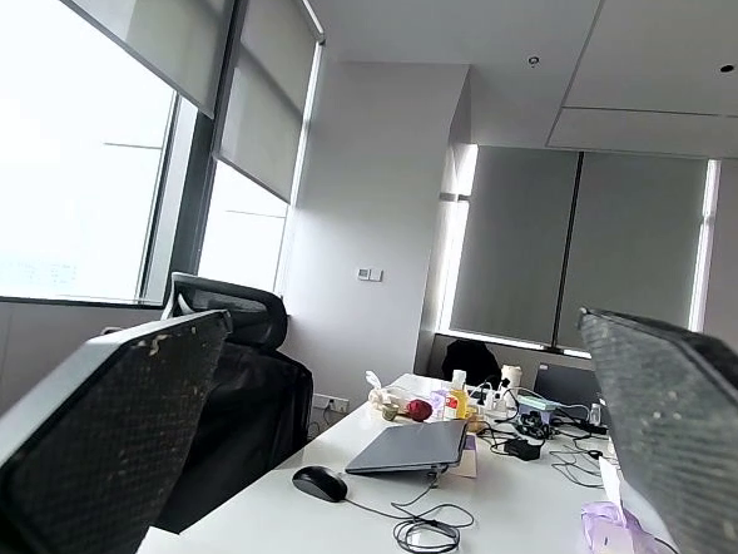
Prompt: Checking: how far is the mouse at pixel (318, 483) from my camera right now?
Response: 26.3 inches

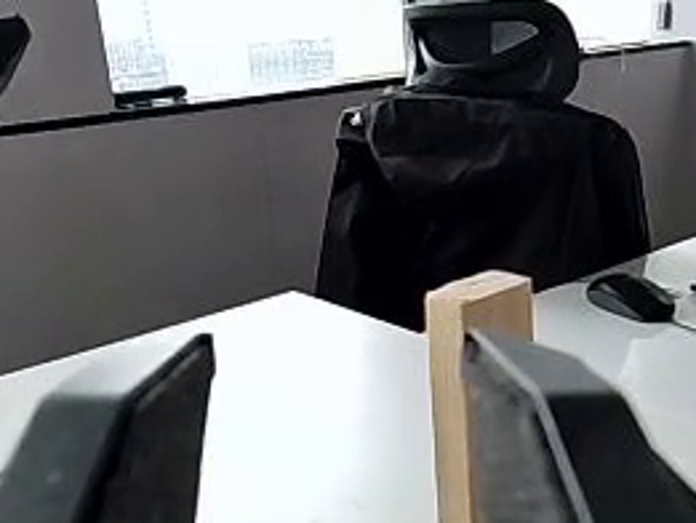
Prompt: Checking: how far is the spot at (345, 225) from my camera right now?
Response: 50.2 inches

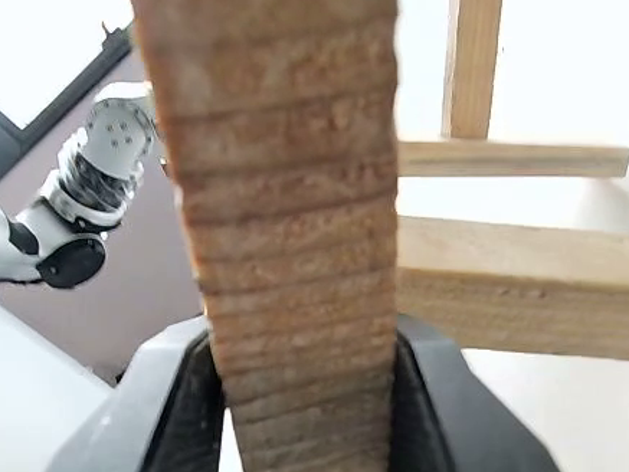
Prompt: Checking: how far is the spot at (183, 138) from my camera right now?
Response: 2.5 inches

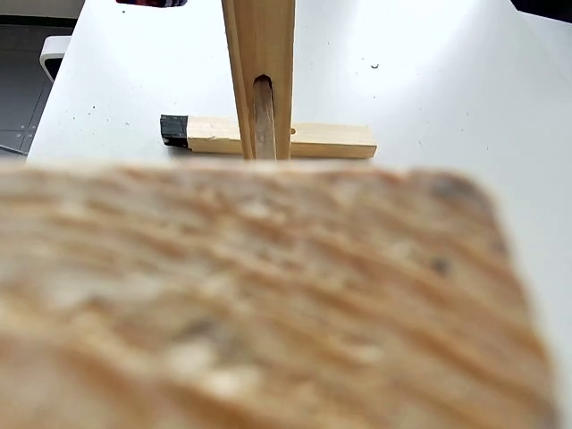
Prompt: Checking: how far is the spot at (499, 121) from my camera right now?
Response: 15.0 inches

